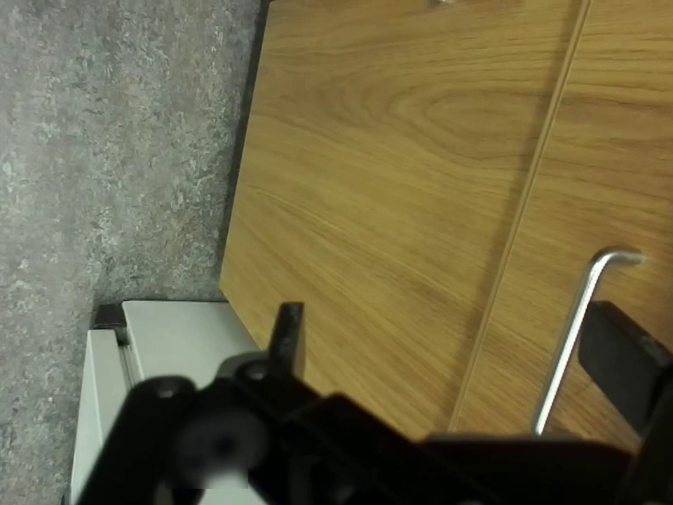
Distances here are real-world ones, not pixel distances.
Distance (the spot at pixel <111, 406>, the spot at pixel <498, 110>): 53.3 cm
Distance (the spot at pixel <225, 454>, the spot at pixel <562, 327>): 22.1 cm
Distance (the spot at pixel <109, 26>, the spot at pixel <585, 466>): 87.1 cm
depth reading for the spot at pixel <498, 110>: 33.6 cm
